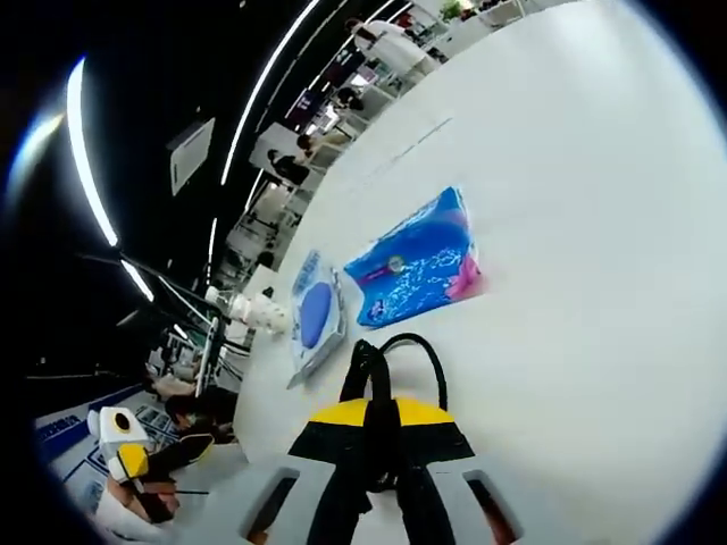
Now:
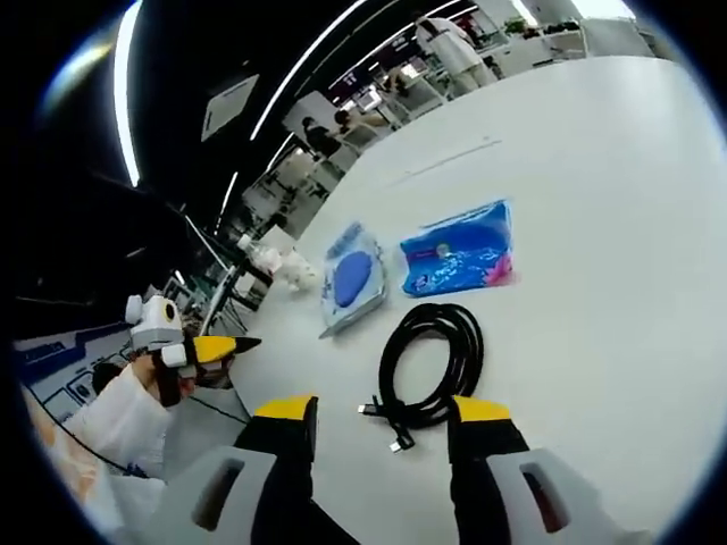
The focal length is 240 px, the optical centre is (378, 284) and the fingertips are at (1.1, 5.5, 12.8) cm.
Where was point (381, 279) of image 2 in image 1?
[338, 313]
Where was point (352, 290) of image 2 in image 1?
[316, 327]
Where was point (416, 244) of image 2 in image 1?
[365, 264]
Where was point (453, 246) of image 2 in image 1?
[407, 257]
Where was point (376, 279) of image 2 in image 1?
[334, 313]
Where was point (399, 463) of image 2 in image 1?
[373, 523]
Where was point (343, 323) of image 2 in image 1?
[307, 369]
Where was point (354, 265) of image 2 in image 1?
[316, 298]
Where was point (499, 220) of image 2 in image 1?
[451, 210]
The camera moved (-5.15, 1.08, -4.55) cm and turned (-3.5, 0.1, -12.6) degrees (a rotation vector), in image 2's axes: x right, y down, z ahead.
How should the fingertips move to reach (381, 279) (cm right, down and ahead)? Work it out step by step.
Match in image 1: (338, 313)
Lens distortion: small
Corrected for the turn = (338, 313) rotated by (3.5, -0.1, 12.6) degrees = (334, 289)
Shift in x = 334 - 381 = -47 px
Pixels from centre = 334 - 378 = -44 px
Depth = (focal length * move right - pixels from centre * move ahead) / shift = (240 * (-5.15) - (-44) * (-4.55)) / (-47) = (-1236 - 200.2) / (-47) = -1436.2 / (-47) = 30.6 cm
Right of the camera = (x - centre x) * depth / focal length = (381 - 378) * 30.6 / 240 = 0.4 cm
Down from the camera = (y - centre y) * depth / focal length = (279 - 284) * 30.6 / 240 = -0.6 cm
From the fingertips = (right, down, depth) - fingertips = (0.4, -0.6, 30.6) - (1.1, 5.5, 12.8) = (-0.7, -6.1, 17.8) cm
If I closed now, would that point be between the fingertips? no
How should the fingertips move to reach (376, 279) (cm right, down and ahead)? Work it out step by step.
Match in image 1: (334, 313)
Lens distortion: small
Corrected for the turn = (334, 313) rotated by (3.5, -0.1, 12.6) degrees = (330, 288)
Shift in x = 330 - 376 = -46 px
Pixels from centre = 330 - 378 = -48 px
Depth = (focal length * move right - pixels from centre * move ahead) / shift = (240 * (-5.15) - (-48) * (-4.55)) / (-46) = (-1236 - 218.4) / (-46) = -1454.4 / (-46) = 31.6 cm
Right of the camera = (x - centre x) * depth / focal length = (376 - 378) * 31.6 / 240 = -0.3 cm
Down from the camera = (y - centre y) * depth / focal length = (279 - 284) * 31.6 / 240 = -0.7 cm
From the fingertips = (right, down, depth) - fingertips = (-0.3, -0.7, 31.6) - (1.1, 5.5, 12.8) = (-1.4, -6.2, 18.8) cm
If I closed now, would that point be between the fingertips? no
